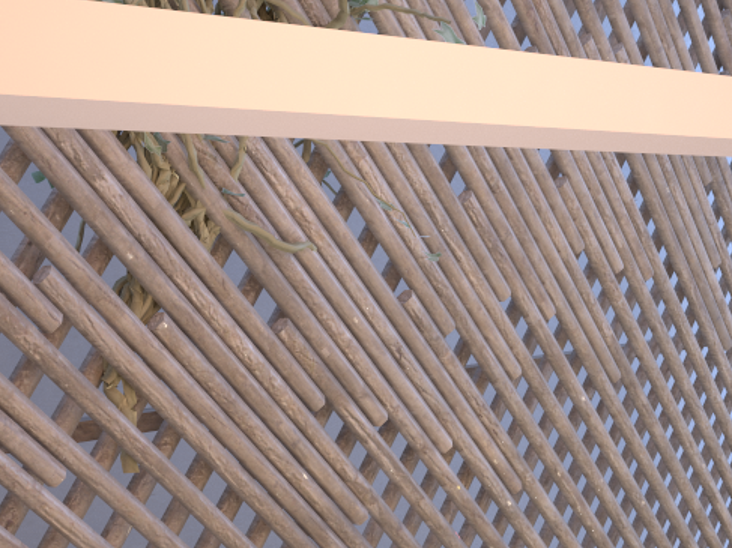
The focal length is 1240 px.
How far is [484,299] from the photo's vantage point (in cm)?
244

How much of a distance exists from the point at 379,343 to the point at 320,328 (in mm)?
140

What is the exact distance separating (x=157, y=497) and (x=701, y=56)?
1.71 m

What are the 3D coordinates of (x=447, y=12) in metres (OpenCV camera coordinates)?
(0.14, -0.39, 2.37)

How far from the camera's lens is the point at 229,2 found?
6.62ft

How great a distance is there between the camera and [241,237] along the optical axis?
1.99 meters

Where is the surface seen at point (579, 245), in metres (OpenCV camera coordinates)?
(0.42, -0.05, 2.67)

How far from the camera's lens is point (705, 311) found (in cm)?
307

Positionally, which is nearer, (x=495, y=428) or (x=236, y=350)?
(x=236, y=350)

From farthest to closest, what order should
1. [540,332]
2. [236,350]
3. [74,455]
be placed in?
[540,332] → [236,350] → [74,455]

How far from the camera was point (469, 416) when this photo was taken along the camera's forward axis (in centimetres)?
238

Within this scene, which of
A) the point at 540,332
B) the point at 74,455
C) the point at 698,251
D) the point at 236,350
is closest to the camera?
the point at 74,455

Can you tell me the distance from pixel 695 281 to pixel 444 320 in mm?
957

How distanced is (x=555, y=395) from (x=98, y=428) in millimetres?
1153

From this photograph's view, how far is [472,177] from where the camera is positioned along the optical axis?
7.95 feet

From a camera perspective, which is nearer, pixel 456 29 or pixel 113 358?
pixel 113 358

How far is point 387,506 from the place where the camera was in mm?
2201

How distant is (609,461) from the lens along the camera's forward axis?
2783 millimetres

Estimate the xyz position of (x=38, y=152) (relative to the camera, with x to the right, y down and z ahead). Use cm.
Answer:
(-41, -13, 175)

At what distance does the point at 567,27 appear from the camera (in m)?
2.65

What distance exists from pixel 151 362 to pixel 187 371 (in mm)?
73

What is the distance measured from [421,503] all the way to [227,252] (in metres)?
0.56

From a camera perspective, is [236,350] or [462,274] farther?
[462,274]
